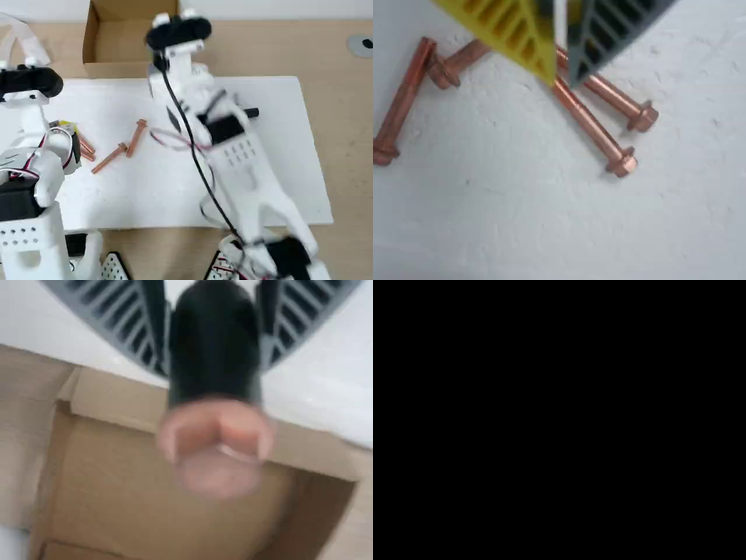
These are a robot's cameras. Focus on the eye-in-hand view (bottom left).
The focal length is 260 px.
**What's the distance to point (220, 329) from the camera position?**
11 cm.

